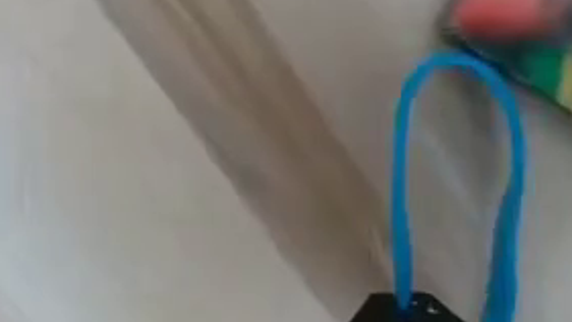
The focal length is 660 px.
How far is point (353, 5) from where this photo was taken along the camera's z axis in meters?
0.105

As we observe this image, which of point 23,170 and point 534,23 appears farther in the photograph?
point 23,170

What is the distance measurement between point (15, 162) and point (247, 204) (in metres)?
0.040

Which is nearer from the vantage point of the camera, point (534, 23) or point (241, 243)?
point (534, 23)

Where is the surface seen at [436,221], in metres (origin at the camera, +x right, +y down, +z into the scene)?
(0.026, 0.011, 0.114)

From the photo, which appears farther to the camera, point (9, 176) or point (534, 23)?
point (9, 176)

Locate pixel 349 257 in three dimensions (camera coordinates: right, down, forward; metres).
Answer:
(0.011, 0.017, 0.116)

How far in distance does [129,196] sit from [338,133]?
1.48 inches

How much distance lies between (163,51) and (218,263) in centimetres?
3.8

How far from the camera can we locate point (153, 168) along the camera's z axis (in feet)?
0.373

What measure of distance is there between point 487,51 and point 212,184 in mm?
50

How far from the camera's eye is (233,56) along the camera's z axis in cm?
10.8

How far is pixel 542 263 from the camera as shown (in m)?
0.115

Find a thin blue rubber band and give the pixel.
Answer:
(459, 164)

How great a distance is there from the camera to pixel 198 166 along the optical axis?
0.113 metres

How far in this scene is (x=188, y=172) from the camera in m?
0.114

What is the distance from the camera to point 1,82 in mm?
111

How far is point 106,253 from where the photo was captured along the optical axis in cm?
11.9
